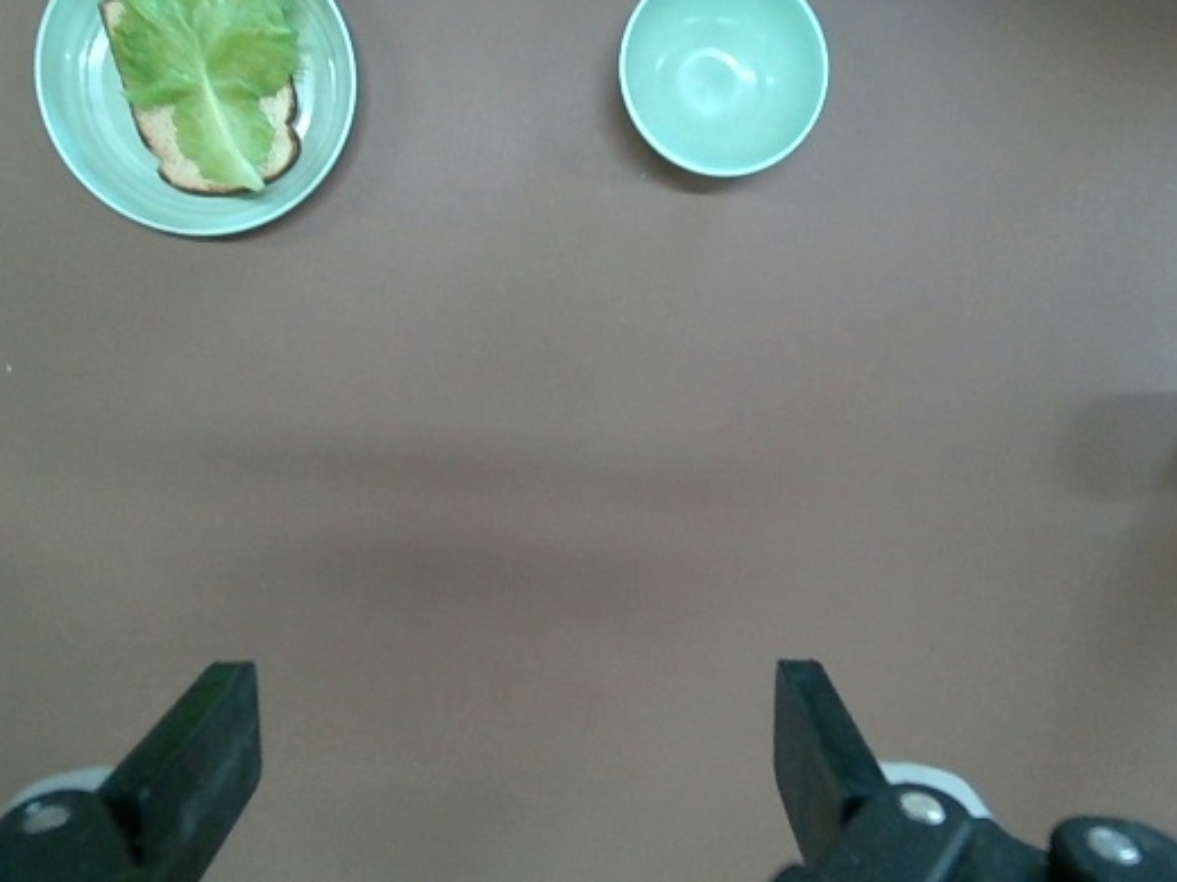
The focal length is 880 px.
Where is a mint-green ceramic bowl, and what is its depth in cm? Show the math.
Position in the image: (726, 53)
Edges: (620, 68), (828, 68)
Apparent size = 828 - 620 = 208 px
Actual size ≈ 13.3 cm
Depth = focal length × actual size / apparent size = 880 × 13.3 / 208 = 56.3 cm
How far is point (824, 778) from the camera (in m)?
0.12
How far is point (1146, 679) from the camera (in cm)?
67.1
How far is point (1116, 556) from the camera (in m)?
0.66
